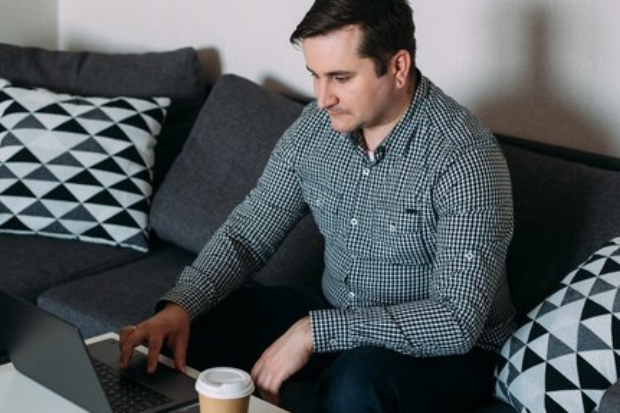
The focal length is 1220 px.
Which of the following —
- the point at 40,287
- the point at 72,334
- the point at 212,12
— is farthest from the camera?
the point at 212,12

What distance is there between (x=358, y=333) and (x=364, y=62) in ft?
1.58

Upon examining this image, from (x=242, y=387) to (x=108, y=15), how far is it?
2.11 m

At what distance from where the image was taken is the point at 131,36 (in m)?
3.57

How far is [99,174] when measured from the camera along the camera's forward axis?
2.97 meters

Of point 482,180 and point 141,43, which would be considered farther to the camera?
point 141,43

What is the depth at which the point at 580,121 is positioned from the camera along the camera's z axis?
270 centimetres

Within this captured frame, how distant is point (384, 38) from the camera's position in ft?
7.18

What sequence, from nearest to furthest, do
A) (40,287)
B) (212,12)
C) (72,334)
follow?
(72,334), (40,287), (212,12)

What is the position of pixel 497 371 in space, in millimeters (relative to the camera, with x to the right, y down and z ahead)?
(340, 301, 2223)

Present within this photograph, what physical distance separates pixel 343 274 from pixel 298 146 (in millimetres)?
271

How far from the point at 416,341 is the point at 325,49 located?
0.54 metres

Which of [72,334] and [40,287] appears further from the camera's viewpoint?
[40,287]

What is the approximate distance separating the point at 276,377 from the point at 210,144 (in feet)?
3.33

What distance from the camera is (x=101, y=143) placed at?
2989 mm

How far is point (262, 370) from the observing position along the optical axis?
2.11 metres

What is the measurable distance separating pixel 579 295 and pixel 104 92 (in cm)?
150

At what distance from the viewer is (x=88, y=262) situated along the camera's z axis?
9.43 feet

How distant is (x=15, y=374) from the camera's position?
2.01 meters

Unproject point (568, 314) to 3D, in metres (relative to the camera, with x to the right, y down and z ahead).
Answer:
(0.46, 0.19, 2.15)

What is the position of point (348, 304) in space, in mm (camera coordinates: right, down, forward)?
(75, 190, 2367)

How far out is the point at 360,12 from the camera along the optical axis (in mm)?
2182

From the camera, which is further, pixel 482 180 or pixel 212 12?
pixel 212 12
